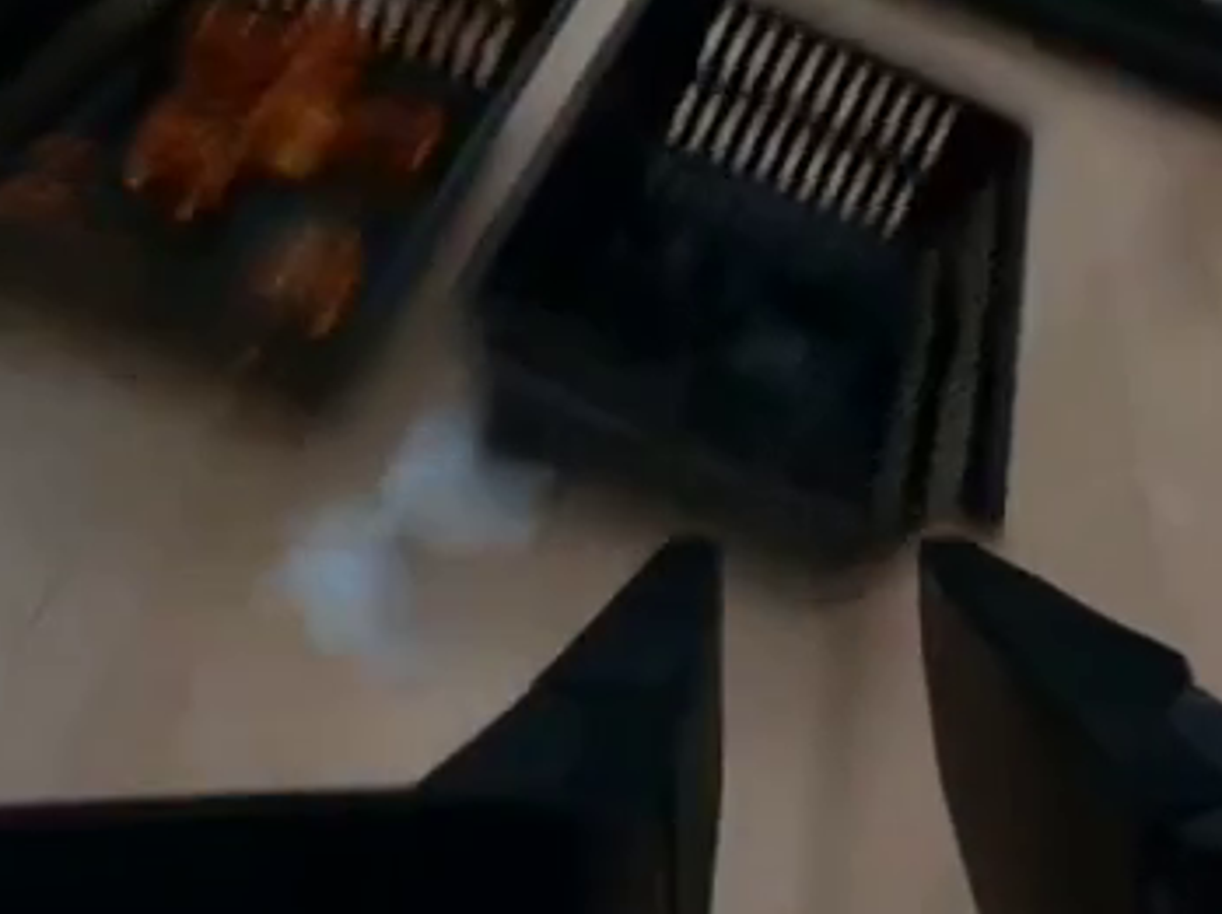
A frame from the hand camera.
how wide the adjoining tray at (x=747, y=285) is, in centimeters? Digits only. 10.9
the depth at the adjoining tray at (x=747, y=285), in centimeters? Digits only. 30.6
